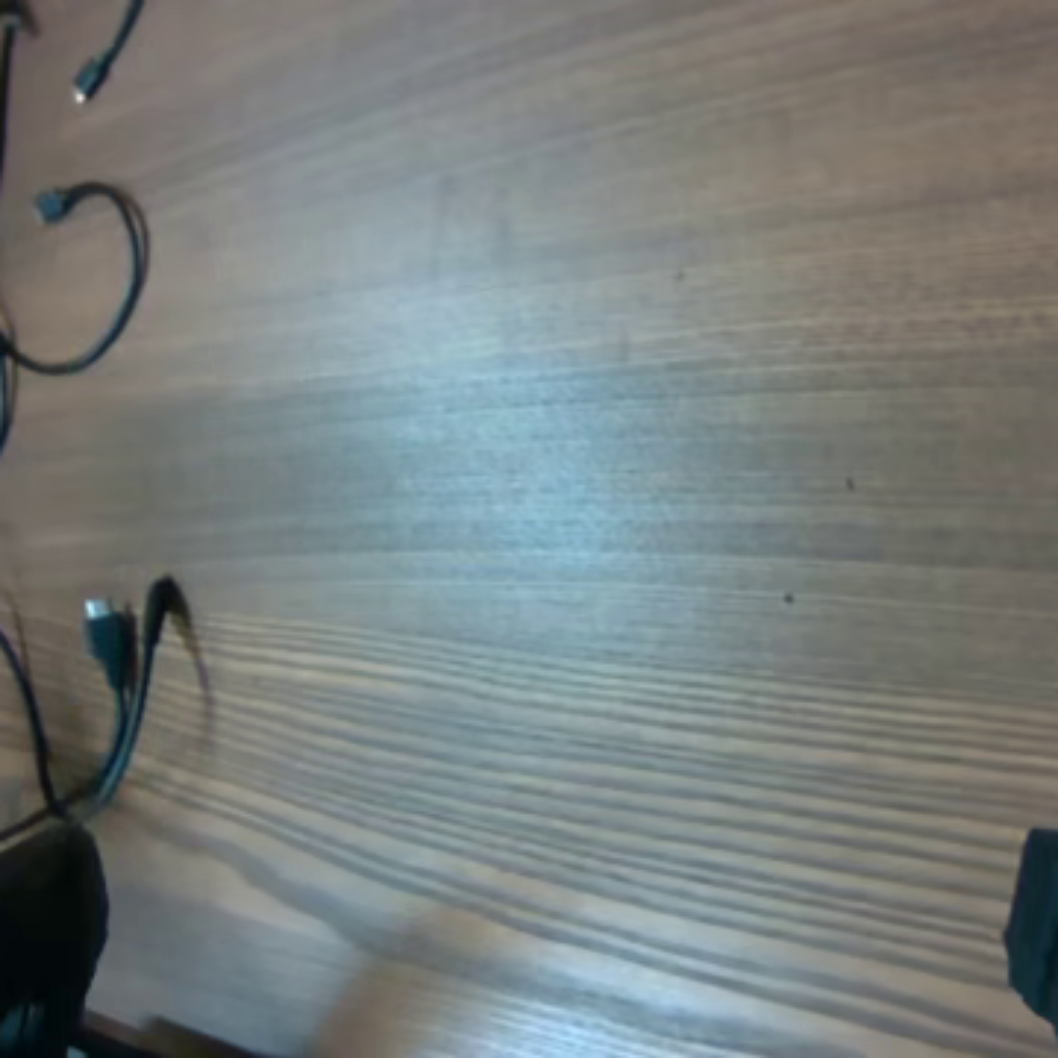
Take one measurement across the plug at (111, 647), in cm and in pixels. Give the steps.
Actual size ≈ 4.7 cm
Endpoints: (111, 603), (111, 686)
Apparent size = 686 - 603 = 83 px
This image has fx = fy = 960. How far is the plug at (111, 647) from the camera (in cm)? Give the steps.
Distance from the camera = focal length * actual size / apparent size = 960 * 4.7 / 83 = 54.4 cm
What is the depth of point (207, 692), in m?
0.504
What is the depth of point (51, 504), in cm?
58.3
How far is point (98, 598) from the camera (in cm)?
55.3
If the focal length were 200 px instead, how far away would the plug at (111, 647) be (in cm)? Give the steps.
Distance from the camera = focal length * actual size / apparent size = 200 * 4.7 / 83 = 11.3 cm
